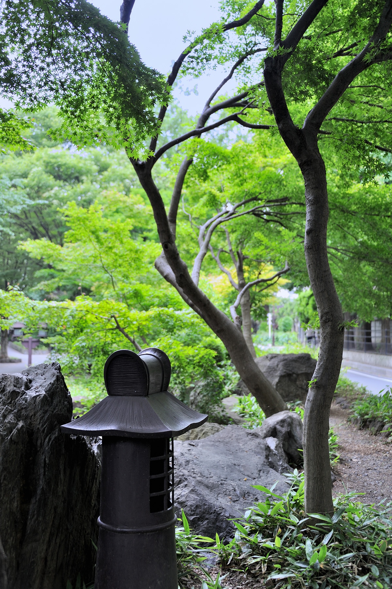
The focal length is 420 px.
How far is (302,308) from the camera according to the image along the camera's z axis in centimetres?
2478

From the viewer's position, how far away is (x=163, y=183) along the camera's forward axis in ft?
63.9

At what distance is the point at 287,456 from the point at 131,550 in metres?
3.69

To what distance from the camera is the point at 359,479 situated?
548 centimetres

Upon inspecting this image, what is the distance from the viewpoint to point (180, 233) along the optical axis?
12.3 m

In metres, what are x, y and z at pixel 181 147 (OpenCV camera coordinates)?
(-0.24, -2.38, 6.79)

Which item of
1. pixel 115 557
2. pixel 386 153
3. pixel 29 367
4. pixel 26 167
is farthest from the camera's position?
pixel 26 167

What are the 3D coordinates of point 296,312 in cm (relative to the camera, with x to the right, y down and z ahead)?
(732, 131, 3070)

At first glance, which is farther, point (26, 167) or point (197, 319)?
point (26, 167)

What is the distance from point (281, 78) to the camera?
3.98 metres

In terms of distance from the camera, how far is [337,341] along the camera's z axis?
3.55 meters

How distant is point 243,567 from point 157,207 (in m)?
4.21

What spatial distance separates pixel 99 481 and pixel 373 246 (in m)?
6.68

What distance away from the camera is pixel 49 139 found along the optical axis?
66.9ft

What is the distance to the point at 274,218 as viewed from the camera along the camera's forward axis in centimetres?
992

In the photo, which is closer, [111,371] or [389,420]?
[111,371]

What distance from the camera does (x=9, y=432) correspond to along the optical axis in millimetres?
2486

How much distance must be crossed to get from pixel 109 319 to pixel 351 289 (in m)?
5.24

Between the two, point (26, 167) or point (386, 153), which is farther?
point (26, 167)

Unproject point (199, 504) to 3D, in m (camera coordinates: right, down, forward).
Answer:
(0.03, 1.97, 3.93)

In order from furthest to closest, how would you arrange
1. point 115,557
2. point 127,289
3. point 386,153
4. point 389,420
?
1. point 127,289
2. point 389,420
3. point 386,153
4. point 115,557

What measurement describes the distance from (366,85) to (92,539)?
5.56 m

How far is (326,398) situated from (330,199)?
485 cm
